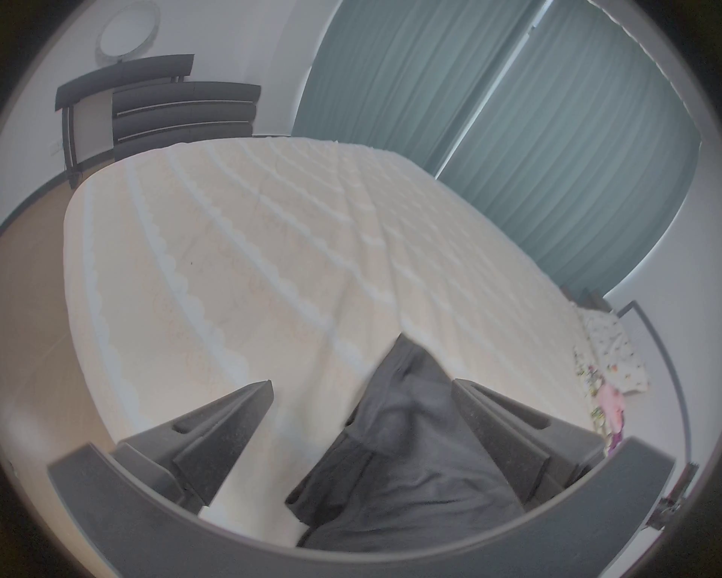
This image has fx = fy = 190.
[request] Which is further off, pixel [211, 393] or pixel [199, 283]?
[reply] Pixel [199, 283].
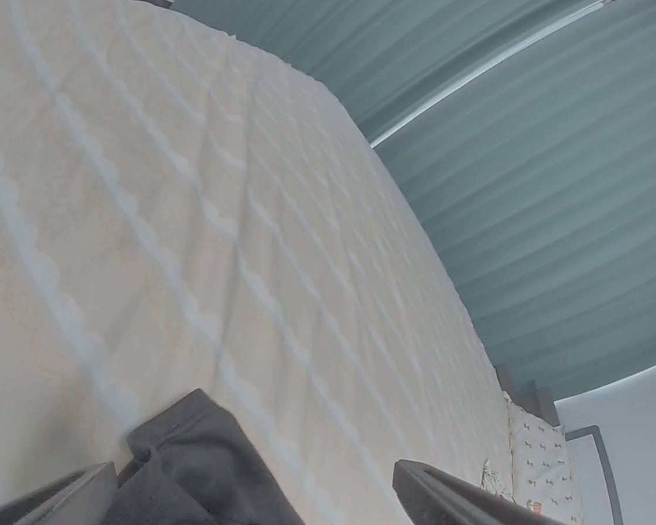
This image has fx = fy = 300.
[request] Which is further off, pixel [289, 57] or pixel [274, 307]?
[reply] Pixel [289, 57].
